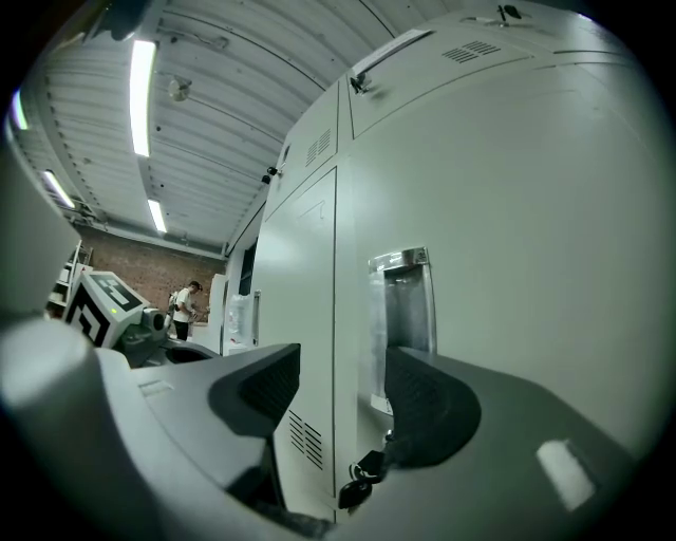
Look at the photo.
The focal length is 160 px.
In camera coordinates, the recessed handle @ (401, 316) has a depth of 4 inches.
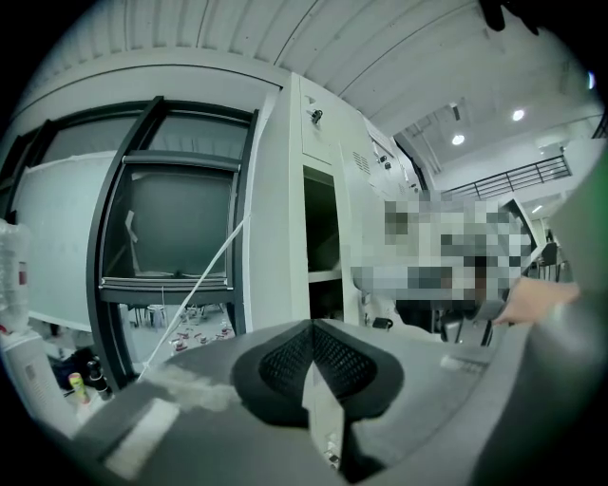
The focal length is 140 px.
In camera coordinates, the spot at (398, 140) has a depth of 130 inches.
